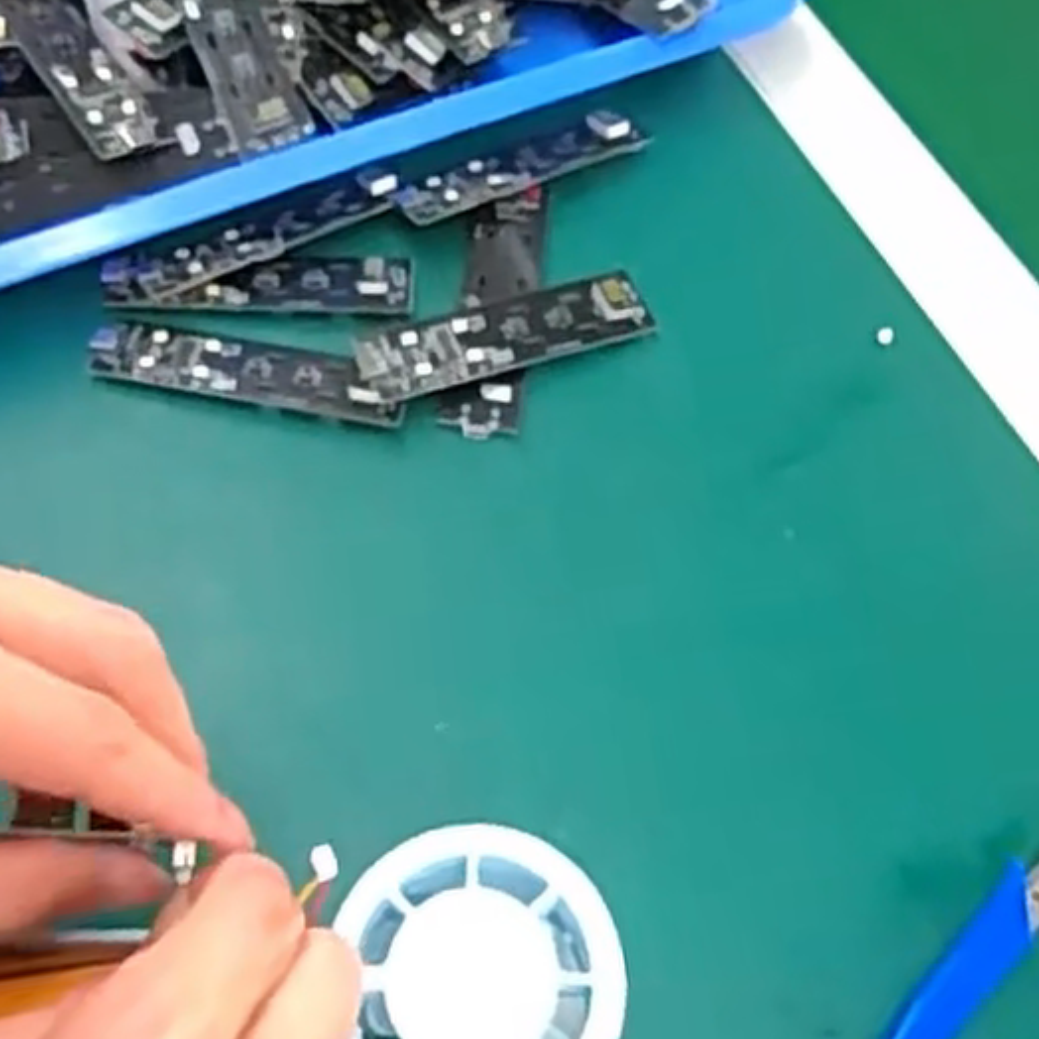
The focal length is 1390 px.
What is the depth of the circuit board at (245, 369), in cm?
40.4
